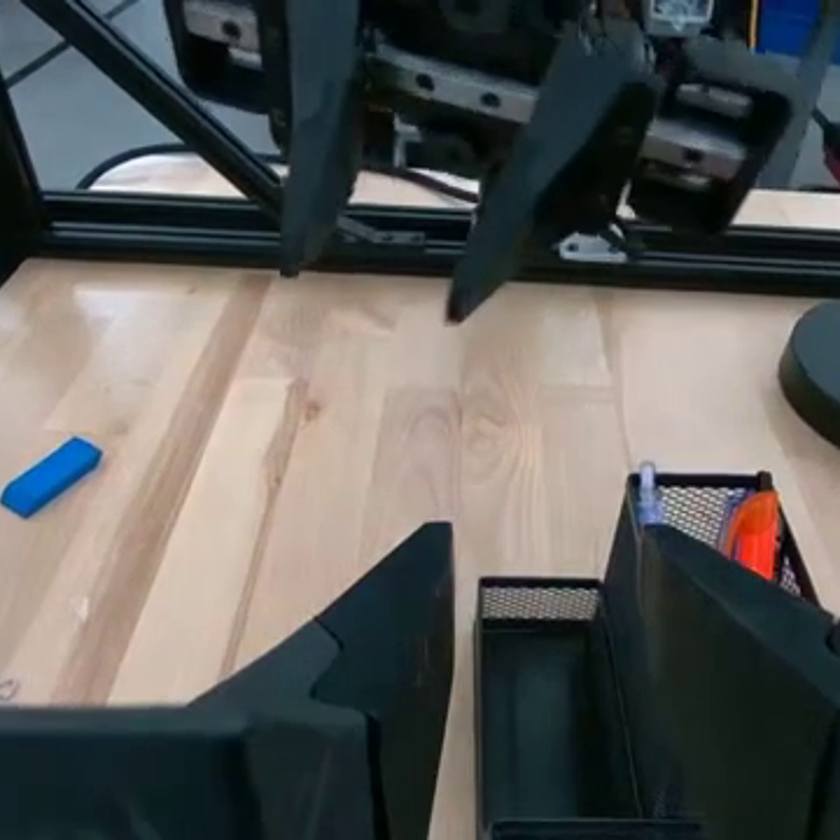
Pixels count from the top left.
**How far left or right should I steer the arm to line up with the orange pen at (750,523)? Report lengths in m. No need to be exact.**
Right by 0.08 meters

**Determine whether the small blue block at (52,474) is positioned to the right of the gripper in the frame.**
Nope

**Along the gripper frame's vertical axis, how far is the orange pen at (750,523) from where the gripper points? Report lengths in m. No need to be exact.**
Down by 0.06 meters

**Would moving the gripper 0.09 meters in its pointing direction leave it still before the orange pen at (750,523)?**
Yep

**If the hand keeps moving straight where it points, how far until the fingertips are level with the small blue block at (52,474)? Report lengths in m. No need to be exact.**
0.25 meters

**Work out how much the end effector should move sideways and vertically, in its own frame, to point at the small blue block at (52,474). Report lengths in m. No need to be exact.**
Left by 0.22 meters, down by 0.10 meters

